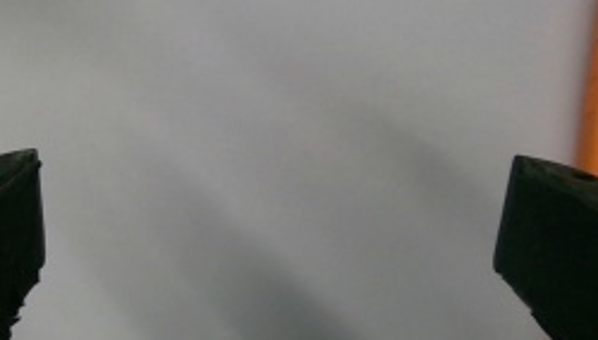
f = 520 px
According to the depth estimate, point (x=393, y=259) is 16.5 centimeters from the camera.
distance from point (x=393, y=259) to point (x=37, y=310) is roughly 11.0 centimeters
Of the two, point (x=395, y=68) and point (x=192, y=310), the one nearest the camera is point (x=192, y=310).
